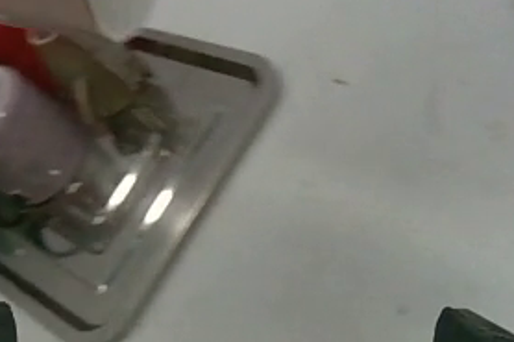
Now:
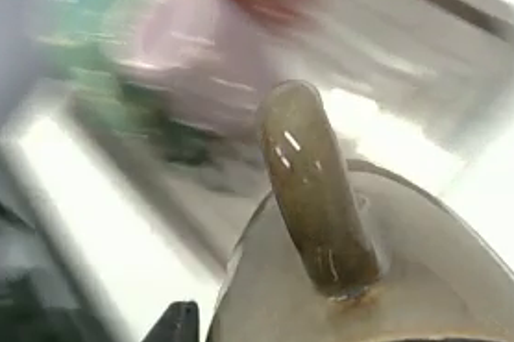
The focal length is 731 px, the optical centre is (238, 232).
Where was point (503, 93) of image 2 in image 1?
[251, 116]
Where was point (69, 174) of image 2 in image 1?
out of view
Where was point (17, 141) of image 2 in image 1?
out of view
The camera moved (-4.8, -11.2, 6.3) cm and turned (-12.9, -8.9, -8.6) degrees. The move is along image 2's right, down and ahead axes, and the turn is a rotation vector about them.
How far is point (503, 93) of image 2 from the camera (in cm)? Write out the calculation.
Match in image 1: (251, 116)
Lens distortion: small
With the camera's turn undone = (251, 116) rotated by (12.9, 8.9, 8.6) degrees = (402, -53)
Shift in y = -53 - 93 = -146 px
Pixels from centre = -53 - 232 = -285 px
Depth = (focal length * move down - pixels from centre * move ahead) / shift = (731 * (-11.2) - (-285) * 6.3) / (-146) = (-8187.2 - (-1795.5)) / (-146) = -6391.7 / (-146) = 43.8 cm
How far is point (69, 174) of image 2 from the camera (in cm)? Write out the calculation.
Match in image 1: out of view, so can't triangulate
Depth ~ 63.9 cm
